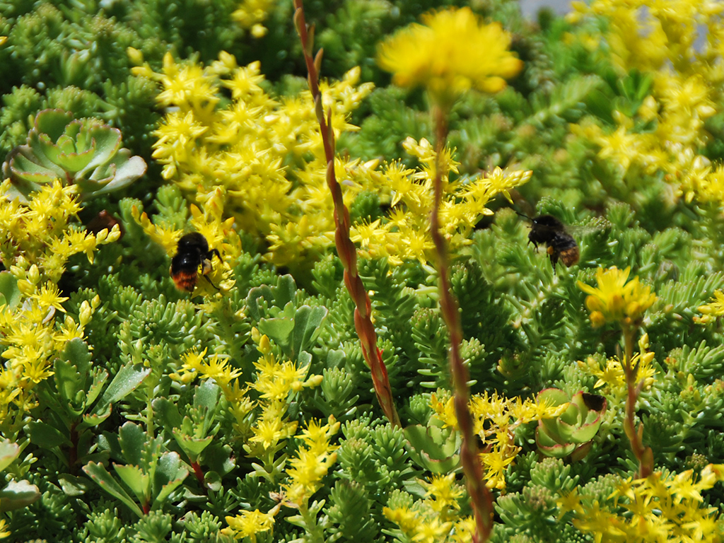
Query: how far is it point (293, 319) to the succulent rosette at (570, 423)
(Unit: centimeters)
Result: 9.7 cm
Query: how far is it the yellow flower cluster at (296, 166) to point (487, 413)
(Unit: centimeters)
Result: 15.4 cm
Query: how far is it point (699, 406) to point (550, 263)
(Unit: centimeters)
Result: 7.4 cm
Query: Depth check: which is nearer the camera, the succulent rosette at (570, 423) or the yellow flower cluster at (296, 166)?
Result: the succulent rosette
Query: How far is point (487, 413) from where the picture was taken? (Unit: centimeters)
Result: 35.0 cm
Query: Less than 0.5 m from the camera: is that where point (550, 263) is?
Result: yep
